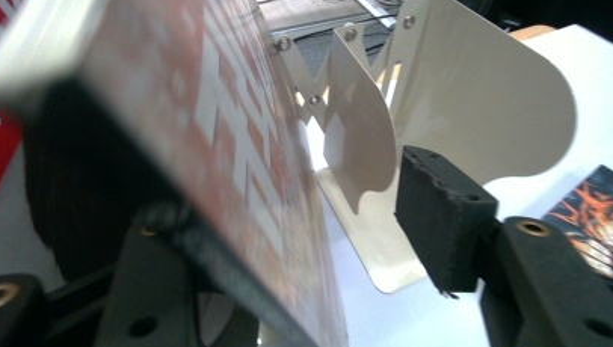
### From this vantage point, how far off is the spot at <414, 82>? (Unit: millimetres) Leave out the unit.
276

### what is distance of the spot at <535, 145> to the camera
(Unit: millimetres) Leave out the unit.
192

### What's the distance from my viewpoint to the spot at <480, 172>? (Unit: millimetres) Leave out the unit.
238

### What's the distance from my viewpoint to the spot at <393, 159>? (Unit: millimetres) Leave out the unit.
197

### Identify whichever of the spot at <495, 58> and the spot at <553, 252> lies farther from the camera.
spot at <495, 58>

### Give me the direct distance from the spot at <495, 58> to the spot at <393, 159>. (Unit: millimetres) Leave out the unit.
87

